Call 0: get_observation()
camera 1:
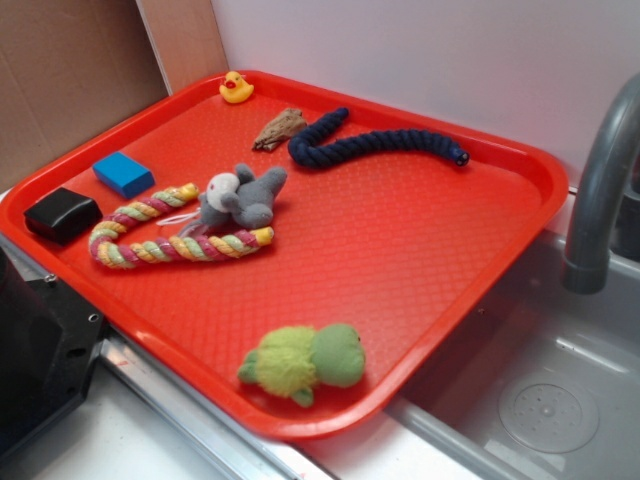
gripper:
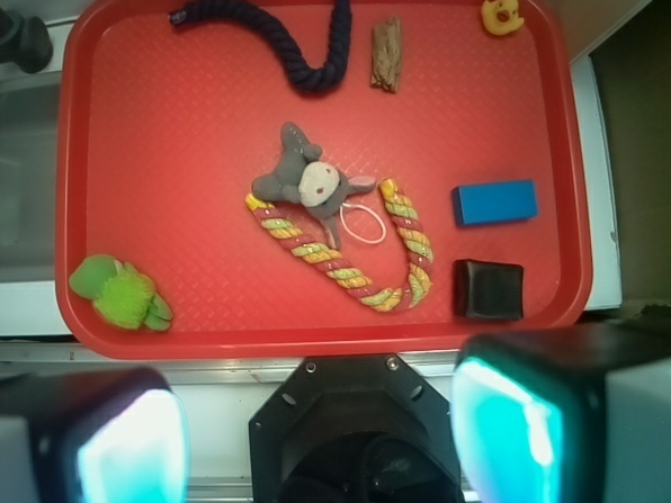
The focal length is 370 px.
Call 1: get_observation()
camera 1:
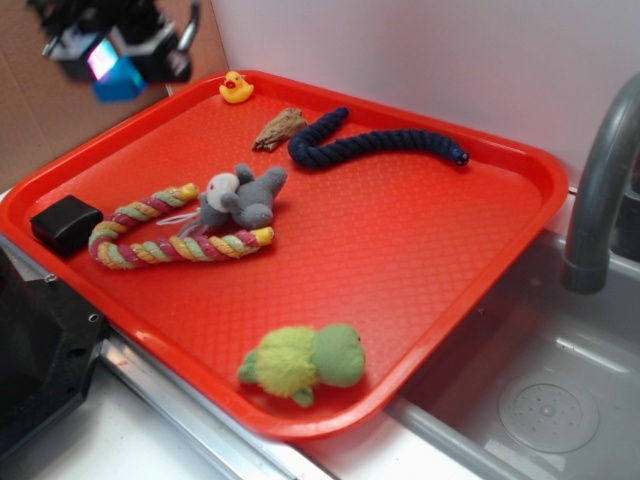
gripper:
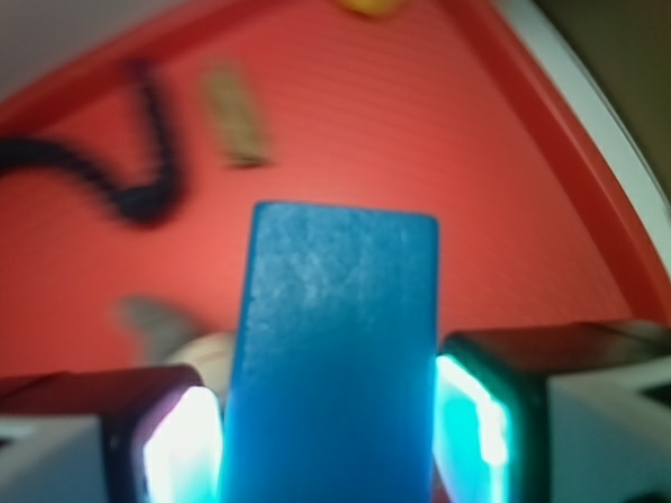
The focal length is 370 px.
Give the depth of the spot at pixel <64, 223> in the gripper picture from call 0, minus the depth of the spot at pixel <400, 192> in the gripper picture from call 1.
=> 7 centimetres
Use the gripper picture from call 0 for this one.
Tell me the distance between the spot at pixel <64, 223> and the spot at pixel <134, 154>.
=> 8 centimetres
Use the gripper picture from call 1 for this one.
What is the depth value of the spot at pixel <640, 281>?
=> 20 centimetres
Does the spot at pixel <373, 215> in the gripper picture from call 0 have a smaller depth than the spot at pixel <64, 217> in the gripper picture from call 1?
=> No
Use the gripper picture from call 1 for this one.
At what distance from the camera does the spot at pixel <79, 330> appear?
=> 20 centimetres
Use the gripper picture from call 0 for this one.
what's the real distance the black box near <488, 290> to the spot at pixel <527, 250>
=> 6 centimetres
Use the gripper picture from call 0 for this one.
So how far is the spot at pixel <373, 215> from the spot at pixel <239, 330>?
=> 15 centimetres
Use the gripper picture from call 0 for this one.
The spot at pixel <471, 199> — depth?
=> 31 centimetres
